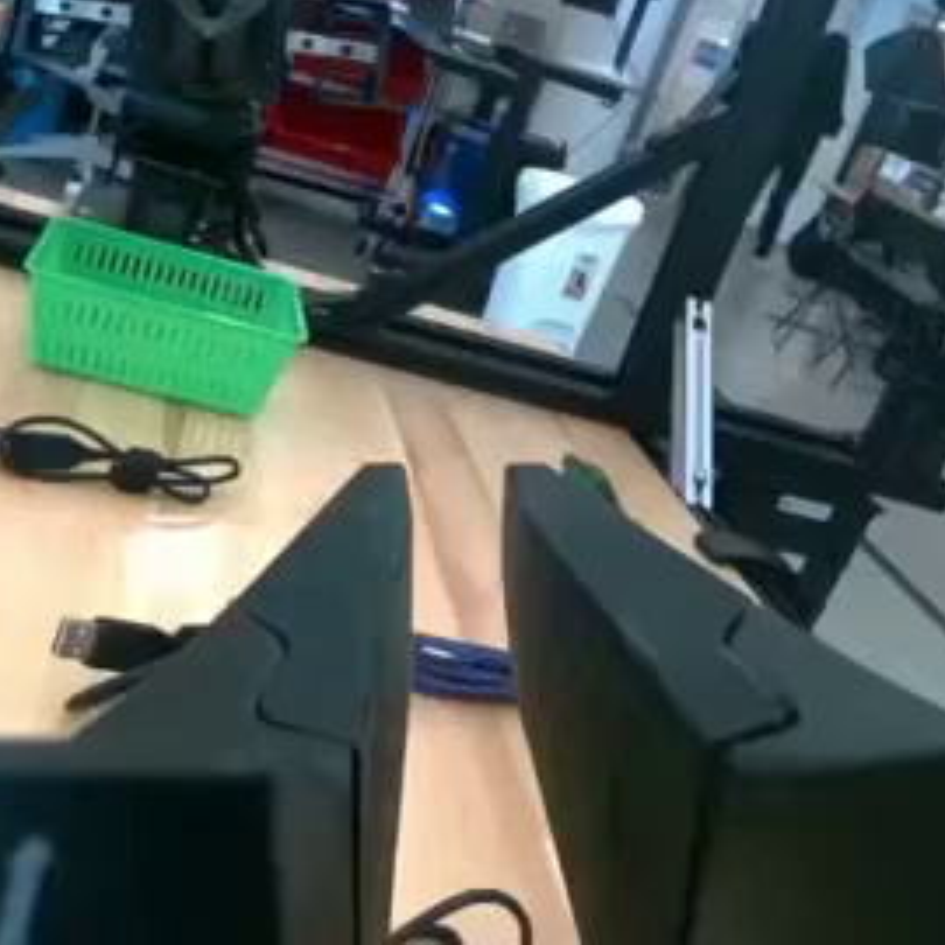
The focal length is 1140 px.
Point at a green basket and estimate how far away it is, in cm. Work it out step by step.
Position in the image: (166, 320)
Edge pixels: (38, 285), (287, 356)
Apparent size = √((287 − 38)² + (356 − 285)²) = 259 px
True size ≈ 13.1 cm
Distance = focal length × true size ÷ apparent size = 1140 × 13.1 ÷ 259 = 57.7 cm
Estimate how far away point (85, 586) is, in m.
0.433
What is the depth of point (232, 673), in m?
0.066
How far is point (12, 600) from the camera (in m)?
0.412
